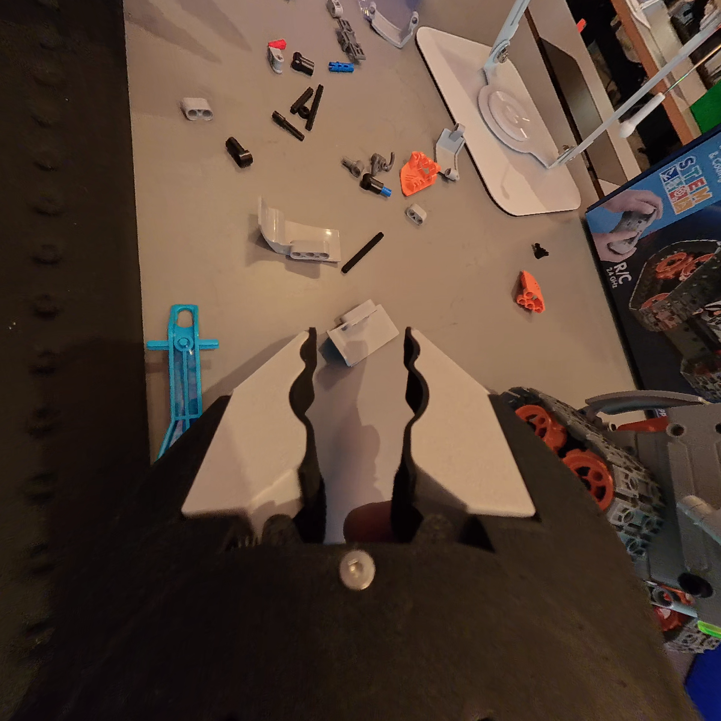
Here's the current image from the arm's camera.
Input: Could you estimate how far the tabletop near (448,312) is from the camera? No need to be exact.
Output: around 23 centimetres
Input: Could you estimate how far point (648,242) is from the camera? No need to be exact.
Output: around 30 centimetres
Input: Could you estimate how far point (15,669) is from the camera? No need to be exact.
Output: around 9 centimetres
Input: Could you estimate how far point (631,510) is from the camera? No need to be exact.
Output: around 13 centimetres
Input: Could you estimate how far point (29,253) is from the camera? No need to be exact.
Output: around 12 centimetres
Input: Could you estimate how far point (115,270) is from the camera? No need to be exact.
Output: around 13 centimetres
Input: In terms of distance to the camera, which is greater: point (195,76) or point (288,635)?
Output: point (195,76)
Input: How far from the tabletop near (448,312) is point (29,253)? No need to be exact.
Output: around 22 centimetres
